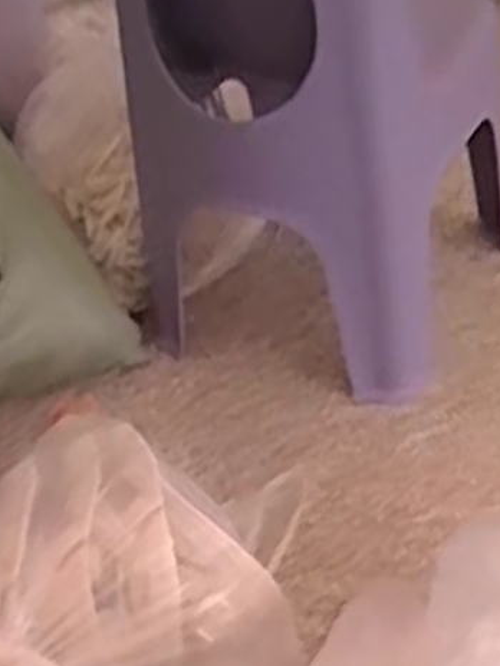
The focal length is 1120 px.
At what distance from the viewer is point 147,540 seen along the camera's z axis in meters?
0.788

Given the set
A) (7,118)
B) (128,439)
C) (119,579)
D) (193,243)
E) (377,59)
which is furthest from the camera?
(7,118)

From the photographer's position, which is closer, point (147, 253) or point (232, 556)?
point (232, 556)

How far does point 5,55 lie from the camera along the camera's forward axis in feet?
4.566

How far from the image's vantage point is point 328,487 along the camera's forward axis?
1121 mm

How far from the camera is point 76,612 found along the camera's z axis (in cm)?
76.0

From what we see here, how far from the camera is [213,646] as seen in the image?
0.789m

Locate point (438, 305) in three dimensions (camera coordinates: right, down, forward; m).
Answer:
(0.222, -0.033, 1.314)

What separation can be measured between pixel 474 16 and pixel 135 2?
12.98 inches

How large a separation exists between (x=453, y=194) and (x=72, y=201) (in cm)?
50.2

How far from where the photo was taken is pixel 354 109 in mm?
1077

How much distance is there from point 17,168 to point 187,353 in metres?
0.261

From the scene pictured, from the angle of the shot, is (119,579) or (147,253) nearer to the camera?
(119,579)

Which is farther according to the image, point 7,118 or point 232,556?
point 7,118

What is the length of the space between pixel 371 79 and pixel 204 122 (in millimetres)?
179

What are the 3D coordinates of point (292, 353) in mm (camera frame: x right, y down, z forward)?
(49, 24, 1290)

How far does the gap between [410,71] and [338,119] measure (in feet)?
0.260

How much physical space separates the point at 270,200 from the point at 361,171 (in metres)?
0.109

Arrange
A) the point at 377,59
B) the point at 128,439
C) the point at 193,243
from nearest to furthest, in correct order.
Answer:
the point at 128,439, the point at 377,59, the point at 193,243

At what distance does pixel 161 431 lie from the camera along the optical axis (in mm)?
1210

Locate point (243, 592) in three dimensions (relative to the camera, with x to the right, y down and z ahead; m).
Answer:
(-0.006, 0.188, 0.803)

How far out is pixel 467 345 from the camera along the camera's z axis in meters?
1.268

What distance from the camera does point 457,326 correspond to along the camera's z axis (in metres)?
1.288
